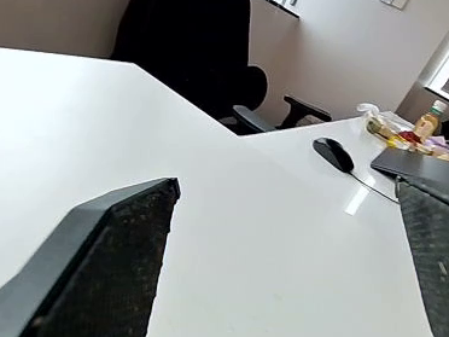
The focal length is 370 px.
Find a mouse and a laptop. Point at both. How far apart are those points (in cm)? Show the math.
Mouse: at (328, 147), depth ~ 72.9 cm
Laptop: at (398, 163), depth ~ 91.4 cm
Difference across the image ~ 20.2 cm
Depth difference = 91.4 - 72.9 = 18.5 cm
Total distance = sqrt(difference across the image**2 + depth difference**2) = sqrt(20.2**2 + 18.5**2) = 27.4 cm
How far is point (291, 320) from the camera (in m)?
0.304
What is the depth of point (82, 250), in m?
0.061
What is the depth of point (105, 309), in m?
0.065
